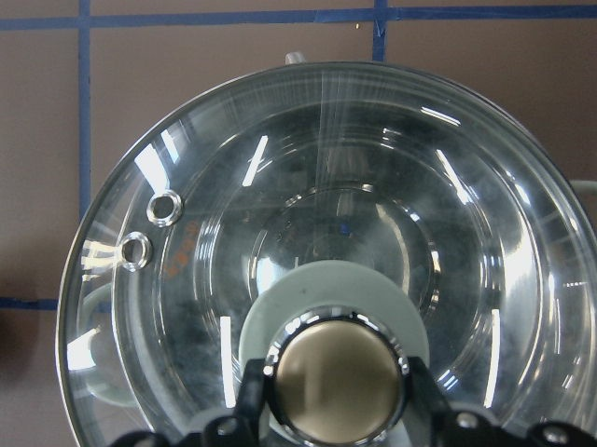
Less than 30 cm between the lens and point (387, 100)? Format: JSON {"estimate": true}
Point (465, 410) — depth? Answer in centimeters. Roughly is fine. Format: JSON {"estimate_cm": 12}
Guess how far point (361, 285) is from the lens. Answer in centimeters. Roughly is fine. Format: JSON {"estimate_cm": 17}
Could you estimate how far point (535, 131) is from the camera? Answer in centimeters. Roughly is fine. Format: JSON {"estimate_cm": 33}
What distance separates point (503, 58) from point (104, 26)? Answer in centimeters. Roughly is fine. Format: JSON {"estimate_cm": 32}
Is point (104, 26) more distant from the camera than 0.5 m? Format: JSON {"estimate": false}
